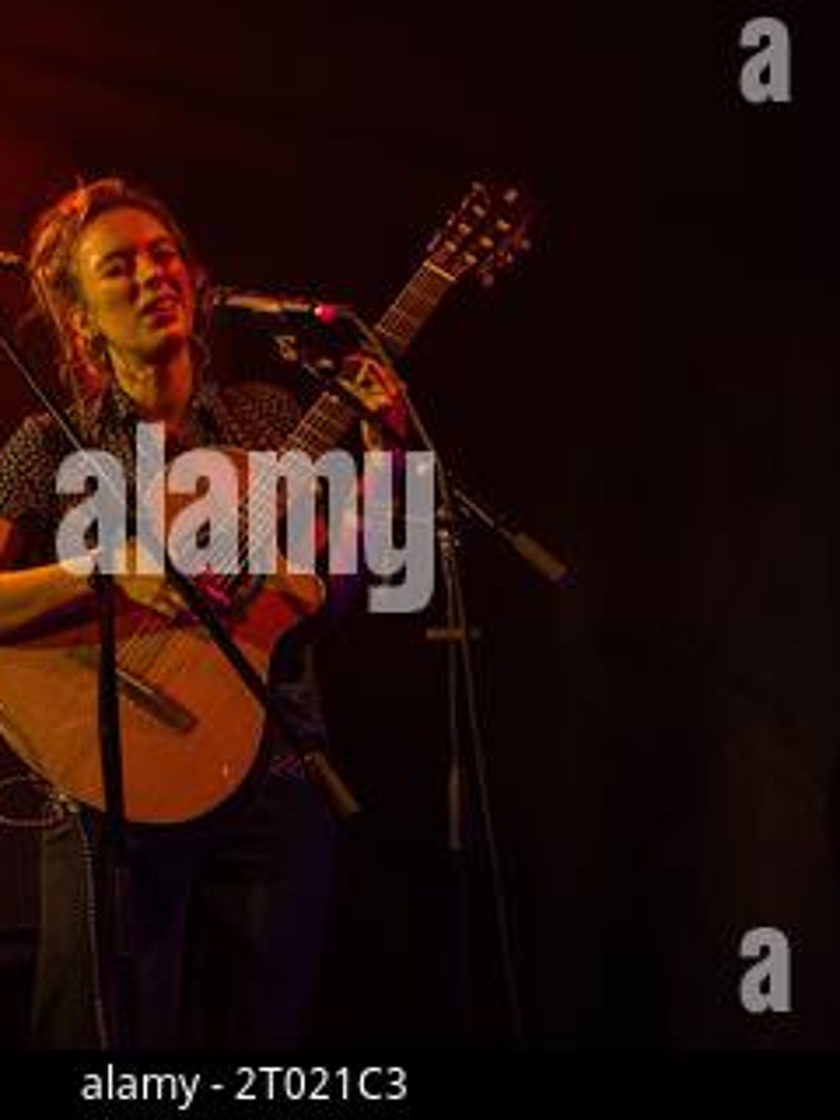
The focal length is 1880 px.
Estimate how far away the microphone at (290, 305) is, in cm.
309.8
